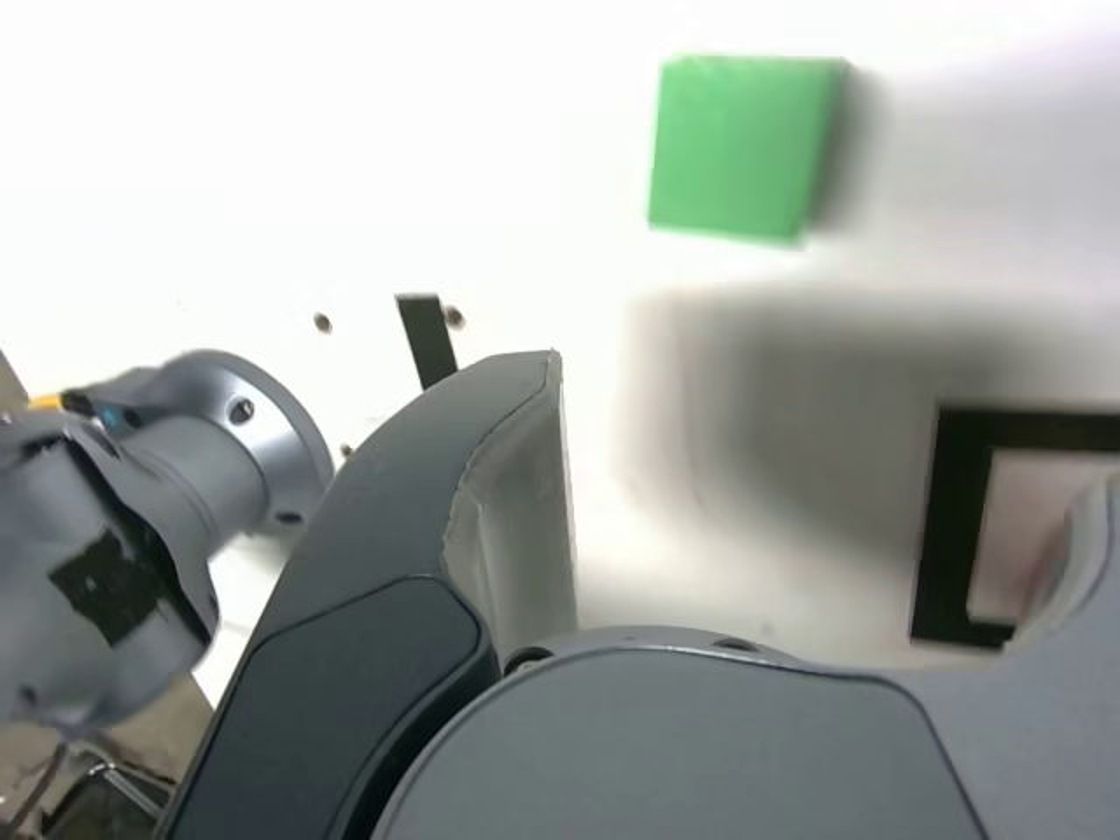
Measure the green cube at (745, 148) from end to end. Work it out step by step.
True size ≈ 4.0 cm
Edges: (738, 236), (754, 57)
Size in pixels = √((754 − 738)² + (236 − 57)²) = 180 px
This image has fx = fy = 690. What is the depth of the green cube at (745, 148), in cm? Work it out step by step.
Depth = focal length × true size / size in pixels = 690 × 4.0 / 180 = 15.3 cm
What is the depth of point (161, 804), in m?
1.617
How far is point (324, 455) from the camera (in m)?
0.324
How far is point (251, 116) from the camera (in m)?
0.249
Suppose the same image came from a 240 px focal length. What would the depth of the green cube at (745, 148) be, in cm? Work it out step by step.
Depth = focal length × true size / size in pixels = 240 × 4.0 / 180 = 5.3 cm
